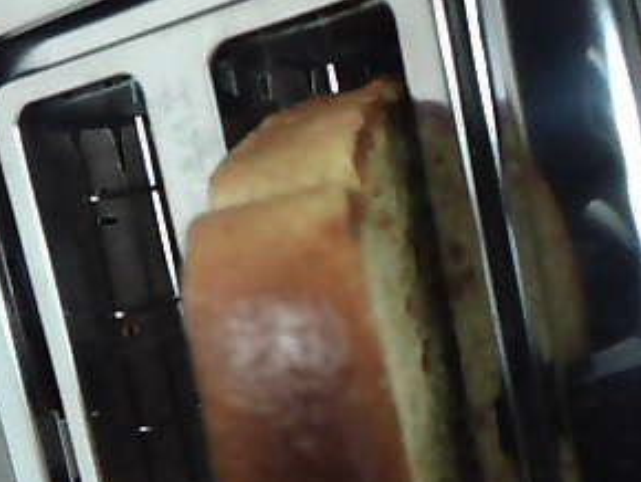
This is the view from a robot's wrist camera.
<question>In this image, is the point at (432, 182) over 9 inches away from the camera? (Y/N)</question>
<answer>N</answer>
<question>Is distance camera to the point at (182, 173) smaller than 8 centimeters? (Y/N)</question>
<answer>N</answer>
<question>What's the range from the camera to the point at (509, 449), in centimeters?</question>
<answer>14.6 centimeters</answer>
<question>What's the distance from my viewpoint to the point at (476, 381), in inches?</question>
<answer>5.8 inches</answer>
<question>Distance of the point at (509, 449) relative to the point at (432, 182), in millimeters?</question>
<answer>41 millimeters</answer>
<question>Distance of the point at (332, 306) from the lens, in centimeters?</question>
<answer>8.7 centimeters</answer>
